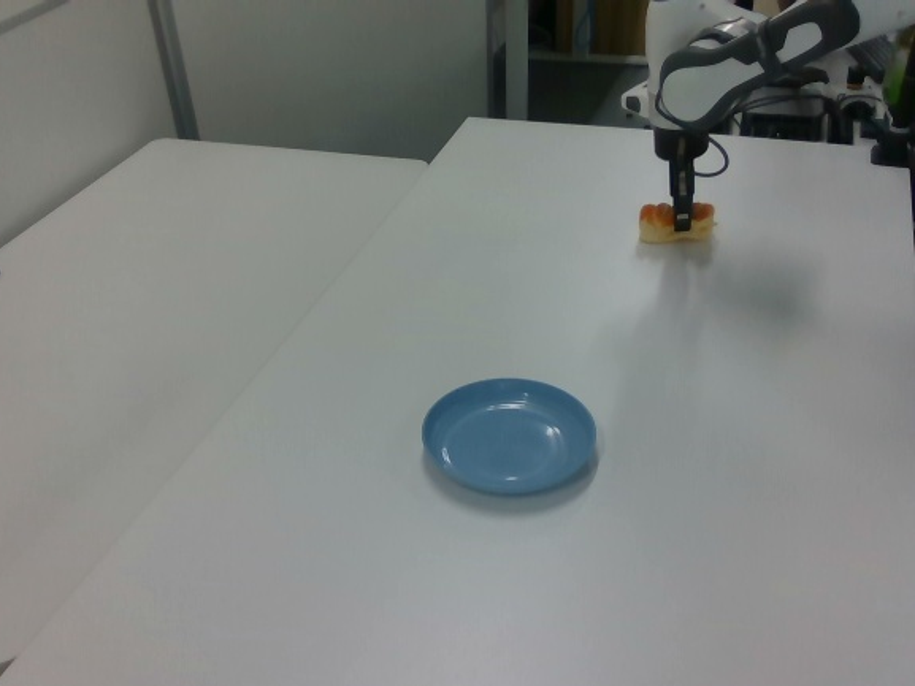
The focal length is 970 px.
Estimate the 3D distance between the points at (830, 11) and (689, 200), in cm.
37.7
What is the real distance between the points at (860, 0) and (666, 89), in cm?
23.7
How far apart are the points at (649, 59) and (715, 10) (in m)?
0.11
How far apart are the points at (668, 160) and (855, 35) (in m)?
0.36
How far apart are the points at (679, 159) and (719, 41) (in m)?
0.21
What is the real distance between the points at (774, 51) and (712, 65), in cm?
7.6
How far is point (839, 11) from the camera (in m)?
1.02
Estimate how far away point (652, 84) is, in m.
1.31
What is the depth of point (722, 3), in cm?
121.9
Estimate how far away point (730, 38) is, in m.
1.18
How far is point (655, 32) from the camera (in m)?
1.25
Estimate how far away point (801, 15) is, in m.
1.05
